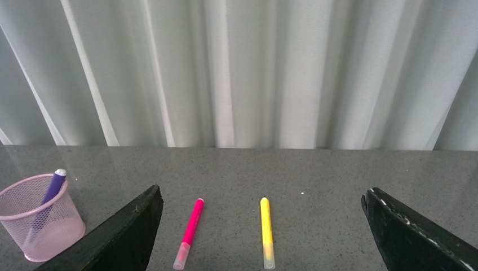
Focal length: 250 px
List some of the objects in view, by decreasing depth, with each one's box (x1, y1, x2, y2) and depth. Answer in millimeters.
purple marker: [25, 169, 67, 242], 372 mm
yellow marker: [260, 197, 275, 269], 361 mm
pink marker: [173, 198, 204, 270], 357 mm
pink mesh cup: [0, 174, 86, 262], 355 mm

